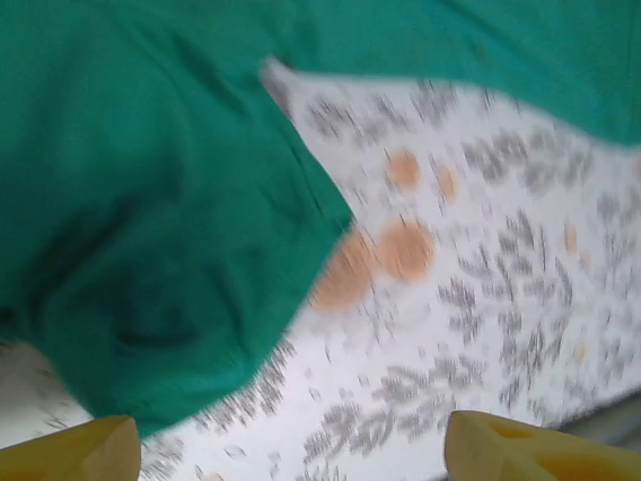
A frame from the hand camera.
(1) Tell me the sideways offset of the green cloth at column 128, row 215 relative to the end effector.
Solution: left: 5.5 centimeters
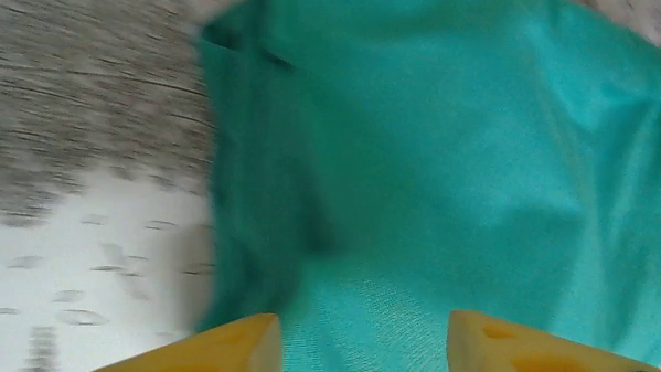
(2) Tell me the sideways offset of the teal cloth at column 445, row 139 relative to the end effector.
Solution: right: 2.5 centimeters
